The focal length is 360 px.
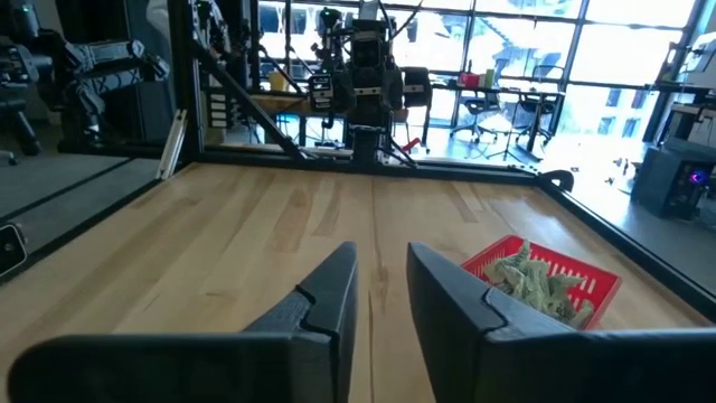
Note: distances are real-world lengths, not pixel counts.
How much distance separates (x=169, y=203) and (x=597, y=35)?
16.653 ft

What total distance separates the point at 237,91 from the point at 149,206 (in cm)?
28.4

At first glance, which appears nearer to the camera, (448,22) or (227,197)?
(227,197)

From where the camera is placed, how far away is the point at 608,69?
421.0 cm

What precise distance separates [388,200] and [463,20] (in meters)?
4.388

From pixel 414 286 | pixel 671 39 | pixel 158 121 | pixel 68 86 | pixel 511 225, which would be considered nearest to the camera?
pixel 414 286

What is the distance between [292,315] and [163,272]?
0.387m

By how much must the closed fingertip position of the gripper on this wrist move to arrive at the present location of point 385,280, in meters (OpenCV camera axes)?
(0.022, 0.072, 0.300)

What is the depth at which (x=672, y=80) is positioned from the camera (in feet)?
11.333

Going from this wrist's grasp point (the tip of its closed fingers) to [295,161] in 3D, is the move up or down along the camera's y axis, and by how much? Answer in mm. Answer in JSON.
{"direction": "up", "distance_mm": 97}

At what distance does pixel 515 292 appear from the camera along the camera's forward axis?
0.322 m

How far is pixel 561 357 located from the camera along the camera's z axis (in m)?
0.043

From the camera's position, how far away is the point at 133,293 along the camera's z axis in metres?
0.356

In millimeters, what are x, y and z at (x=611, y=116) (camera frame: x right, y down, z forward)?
(3008, -971, 4245)

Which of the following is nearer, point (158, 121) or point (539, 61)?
point (158, 121)

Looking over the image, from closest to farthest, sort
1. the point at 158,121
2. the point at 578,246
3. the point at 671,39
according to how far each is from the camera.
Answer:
the point at 578,246 < the point at 158,121 < the point at 671,39

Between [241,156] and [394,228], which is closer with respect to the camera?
[394,228]

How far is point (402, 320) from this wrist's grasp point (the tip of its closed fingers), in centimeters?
26.1

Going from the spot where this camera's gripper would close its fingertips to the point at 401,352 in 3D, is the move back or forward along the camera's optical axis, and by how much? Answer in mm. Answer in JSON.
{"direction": "forward", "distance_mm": 203}

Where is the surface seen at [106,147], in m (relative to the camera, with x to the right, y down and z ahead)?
(-0.526, -0.110, 0.762)

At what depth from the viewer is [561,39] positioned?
4203mm

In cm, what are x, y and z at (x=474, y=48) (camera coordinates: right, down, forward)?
(142.6, -180.6, 434.4)

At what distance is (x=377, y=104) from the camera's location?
565mm

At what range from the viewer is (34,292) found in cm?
34.7

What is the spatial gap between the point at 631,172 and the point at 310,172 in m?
3.992

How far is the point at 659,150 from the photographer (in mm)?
2972

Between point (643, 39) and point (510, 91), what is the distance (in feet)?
4.956
